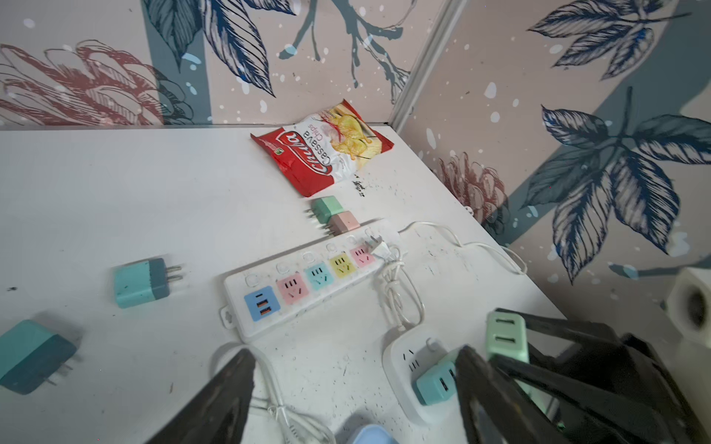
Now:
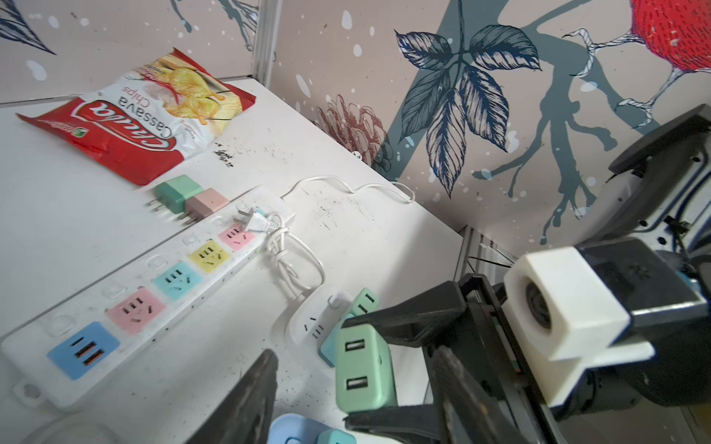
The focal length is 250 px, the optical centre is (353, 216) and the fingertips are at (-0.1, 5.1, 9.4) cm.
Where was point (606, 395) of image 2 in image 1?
out of view
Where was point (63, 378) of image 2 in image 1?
[249, 317]
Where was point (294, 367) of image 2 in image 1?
[386, 388]
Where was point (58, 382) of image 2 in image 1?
[247, 318]
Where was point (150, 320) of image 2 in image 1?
[298, 299]
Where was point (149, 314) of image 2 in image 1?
[299, 294]
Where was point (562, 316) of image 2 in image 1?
out of view
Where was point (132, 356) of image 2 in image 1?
[283, 320]
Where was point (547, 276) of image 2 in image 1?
out of view
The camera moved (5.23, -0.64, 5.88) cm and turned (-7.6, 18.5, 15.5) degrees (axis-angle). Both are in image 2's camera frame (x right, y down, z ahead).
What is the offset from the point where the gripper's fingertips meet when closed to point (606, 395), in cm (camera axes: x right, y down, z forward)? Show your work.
Match in image 1: out of view, so can't triangulate
Depth by eye ~ 16.0 cm
Right of the camera ~ 16.2 cm
Down from the camera ~ 10.8 cm
Offset = (right, down, depth) - fingertips = (16.2, 10.8, 16.0) - (-0.1, 5.1, 9.4) = (16.3, 5.7, 6.6) cm
Between the fingers? no
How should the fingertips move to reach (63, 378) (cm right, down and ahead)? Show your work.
Match in image 1: (249, 317)
Lens distortion: small
With the camera's turn undone = (249, 317) rotated by (7.6, -18.5, -15.5) degrees = (180, 334)
Disparity in x = 180 - 63 = 117 px
Pixels from centre = 180 - 353 = -173 px
Depth = (focal length * move right - pixels from centre * move ahead) / disparity = (250 * 5.23 - (-173) * 5.88) / 117 = (1307.5 - (-1017.24)) / 117 = 2324.74 / 117 = 19.9 cm
Right of the camera ~ -23.2 cm
Down from the camera ~ 12.1 cm
Offset = (right, down, depth) - fingertips = (-23.2, 12.1, 19.9) - (-0.1, 5.1, 9.4) = (-23.1, 7.0, 10.5) cm
Between the fingers? no
